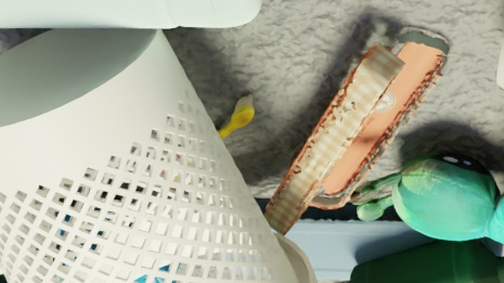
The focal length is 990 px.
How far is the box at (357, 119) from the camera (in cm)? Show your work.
Edges: (428, 30), (277, 232)
Actual span ≈ 16.2 cm
Apparent span = √((428 − 277)² + (232 − 30)²) = 252 px
Distance from the camera = focal length × actual span / apparent span = 990 × 16.2 / 252 = 63.6 cm
